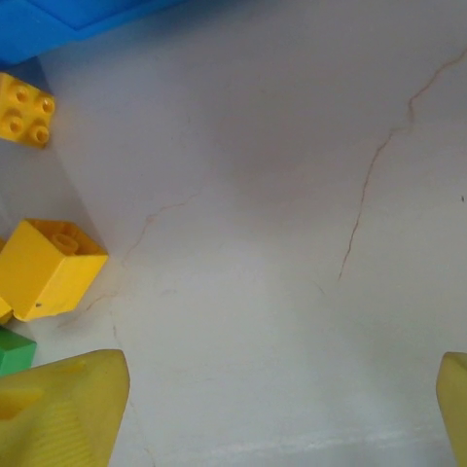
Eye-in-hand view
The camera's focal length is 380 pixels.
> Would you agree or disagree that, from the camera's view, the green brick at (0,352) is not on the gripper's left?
Disagree
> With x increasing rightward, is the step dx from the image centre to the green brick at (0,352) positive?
No
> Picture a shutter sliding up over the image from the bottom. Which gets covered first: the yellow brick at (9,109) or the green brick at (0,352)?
The green brick
